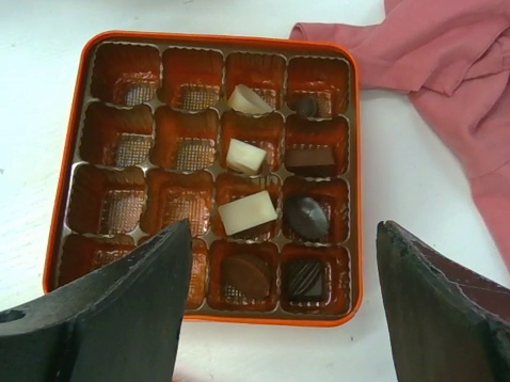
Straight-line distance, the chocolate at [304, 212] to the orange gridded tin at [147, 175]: eleven centimetres.
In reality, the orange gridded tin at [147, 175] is eighteen centimetres wide.
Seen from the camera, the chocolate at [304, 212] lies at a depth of thirty-one centimetres.
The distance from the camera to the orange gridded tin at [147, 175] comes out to thirty centimetres.
